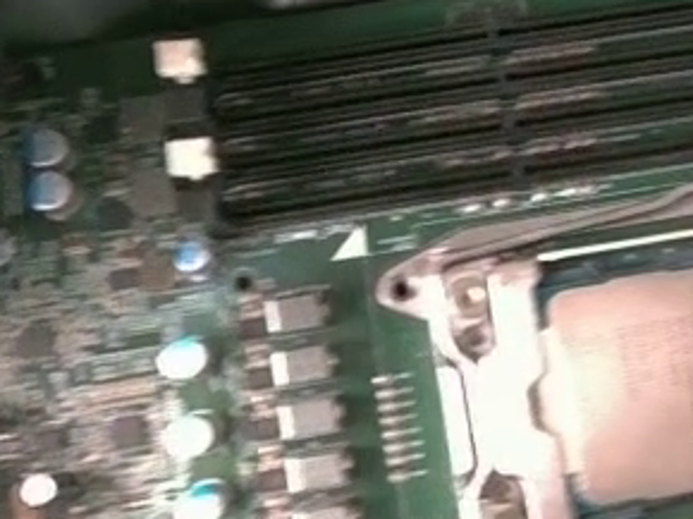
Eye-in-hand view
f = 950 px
What's the distance to point [476, 194] from the camera position? Write numbers in words.
twenty centimetres

Find the depth of point [373, 247]. Write numbers in words.
twenty centimetres

What distance is point [166, 171] from the camera at? Write numbers in words.
twenty centimetres

Say the depth of point [44, 161]. Write numbers in words.
twenty centimetres

Depth of point [309, 242] from the viewer? Write numbers in words.
twenty centimetres

How far are point [309, 242] and point [166, 171] from each other? Write numbers in words.
three centimetres

is point [381, 352] closer than 40 centimetres to the camera
yes

how far away is point [3, 414] from the camera in this shot
Write numbers in words.
twenty centimetres

